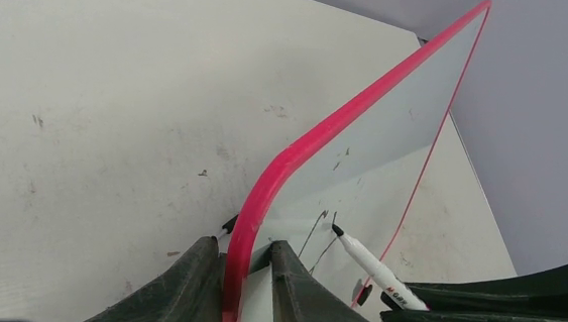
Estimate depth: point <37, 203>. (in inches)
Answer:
Point <37, 203> sits about 12.5 inches away.
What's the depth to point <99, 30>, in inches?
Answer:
Maybe 16.7 inches.
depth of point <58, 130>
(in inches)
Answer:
It's roughly 13.9 inches from the lens.
